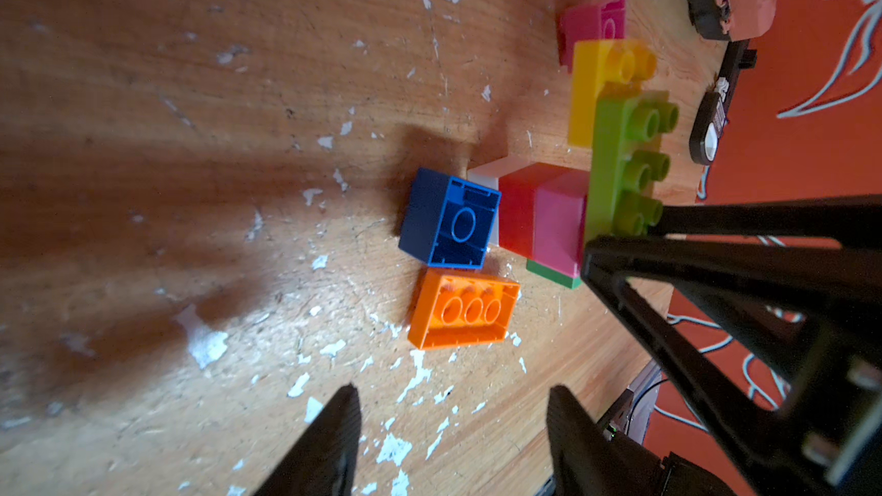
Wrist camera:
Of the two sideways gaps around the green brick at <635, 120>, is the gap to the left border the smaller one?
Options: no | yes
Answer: no
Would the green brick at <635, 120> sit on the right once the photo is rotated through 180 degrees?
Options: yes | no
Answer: no
